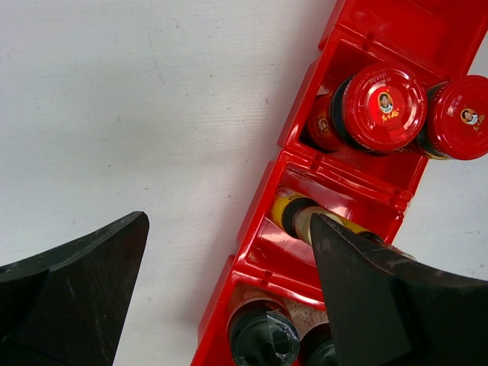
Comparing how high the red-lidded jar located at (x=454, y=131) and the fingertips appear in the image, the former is higher.
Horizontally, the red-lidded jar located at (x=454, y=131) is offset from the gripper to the right.
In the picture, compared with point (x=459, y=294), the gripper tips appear higher.
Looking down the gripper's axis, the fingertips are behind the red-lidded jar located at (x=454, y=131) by 9.6 cm.
